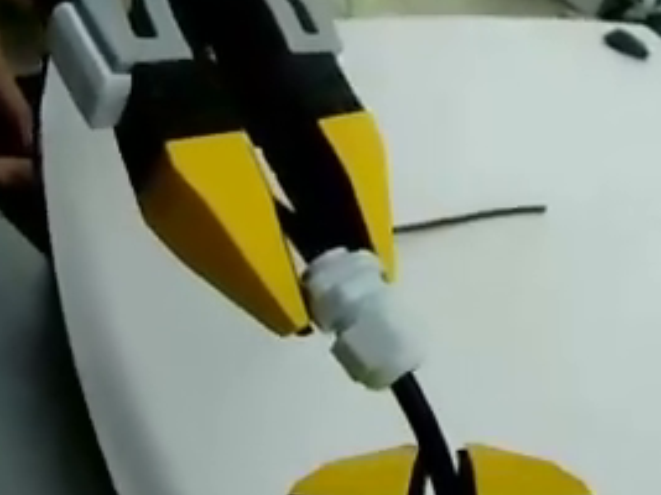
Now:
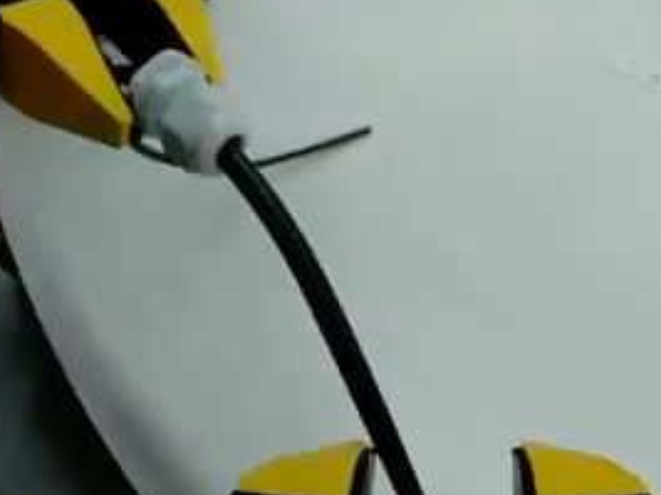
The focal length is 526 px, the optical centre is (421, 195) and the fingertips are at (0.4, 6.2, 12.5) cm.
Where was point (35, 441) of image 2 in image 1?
[33, 437]
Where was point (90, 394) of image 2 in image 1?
[97, 402]
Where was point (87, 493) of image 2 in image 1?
out of view
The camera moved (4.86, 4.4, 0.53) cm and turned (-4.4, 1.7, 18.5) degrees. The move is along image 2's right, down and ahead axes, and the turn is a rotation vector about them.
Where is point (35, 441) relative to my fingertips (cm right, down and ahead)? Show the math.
Match in image 1: (33, 437)
Lens distortion: too large to triangulate
Depth ≈ 21.2 cm
Right of the camera ≈ -21.8 cm
Down from the camera ≈ 13.9 cm
From the fingertips = (right, down, depth) − fingertips = (-21.8, 13.9, 21.2) − (0.4, 6.2, 12.5) = (-22.2, 7.7, 8.7) cm
Would the fingertips close on that exact spot? no
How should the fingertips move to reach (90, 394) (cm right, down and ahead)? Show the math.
Match in image 1: (97, 402)
Lens distortion: too large to triangulate
Depth ≈ 24.8 cm
Right of the camera ≈ -19.5 cm
Down from the camera ≈ 11.7 cm
From the fingertips = (right, down, depth) − fingertips = (-19.5, 11.7, 24.8) − (0.4, 6.2, 12.5) = (-19.9, 5.5, 12.3) cm
Would the fingertips close on that exact spot? no
